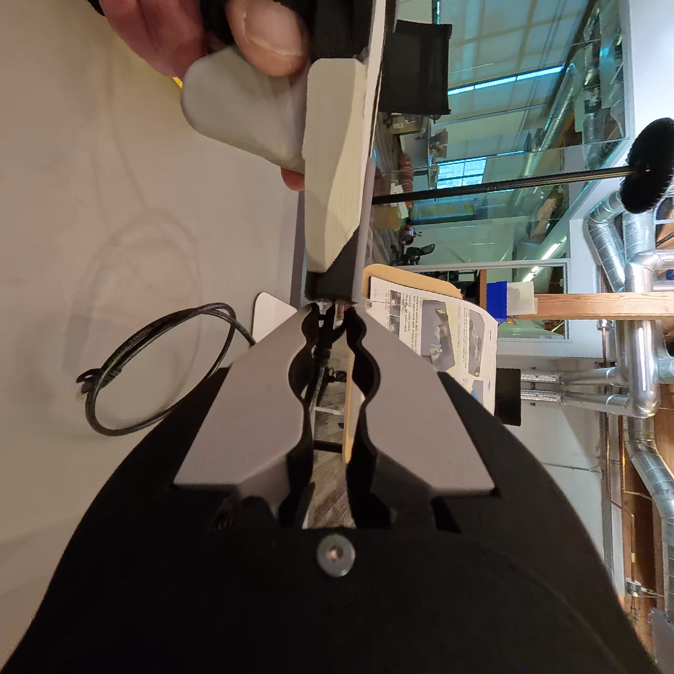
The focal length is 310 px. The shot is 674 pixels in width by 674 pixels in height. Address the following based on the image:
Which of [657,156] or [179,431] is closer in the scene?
[179,431]

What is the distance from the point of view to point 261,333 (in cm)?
51.0

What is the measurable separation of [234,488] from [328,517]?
3418 mm

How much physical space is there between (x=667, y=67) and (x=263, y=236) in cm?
397.1

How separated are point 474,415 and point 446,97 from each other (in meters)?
1.41

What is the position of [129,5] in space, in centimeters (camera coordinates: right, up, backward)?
(-7.4, 11.8, -11.2)

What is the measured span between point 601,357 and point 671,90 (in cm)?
239.4

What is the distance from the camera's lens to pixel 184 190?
0.36 metres

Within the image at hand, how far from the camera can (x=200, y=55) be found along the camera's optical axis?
0.12 metres

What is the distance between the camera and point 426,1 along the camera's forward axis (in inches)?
168.93

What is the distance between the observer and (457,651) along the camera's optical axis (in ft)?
0.13

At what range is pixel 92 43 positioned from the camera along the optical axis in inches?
10.22

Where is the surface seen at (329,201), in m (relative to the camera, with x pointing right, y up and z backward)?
(-0.003, 0.040, -0.094)

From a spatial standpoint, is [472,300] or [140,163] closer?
[140,163]

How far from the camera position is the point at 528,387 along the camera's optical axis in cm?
419.7

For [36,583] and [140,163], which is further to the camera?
[140,163]

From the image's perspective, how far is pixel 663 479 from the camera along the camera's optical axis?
8.618 ft

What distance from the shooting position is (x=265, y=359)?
98mm

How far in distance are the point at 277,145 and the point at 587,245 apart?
15.649 ft

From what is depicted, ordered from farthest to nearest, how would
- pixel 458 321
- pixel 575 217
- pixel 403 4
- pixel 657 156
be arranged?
pixel 403 4, pixel 575 217, pixel 657 156, pixel 458 321

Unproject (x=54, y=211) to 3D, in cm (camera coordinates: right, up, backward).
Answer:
(-21.4, 9.5, -23.6)

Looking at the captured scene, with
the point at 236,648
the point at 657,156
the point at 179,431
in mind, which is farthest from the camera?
the point at 657,156
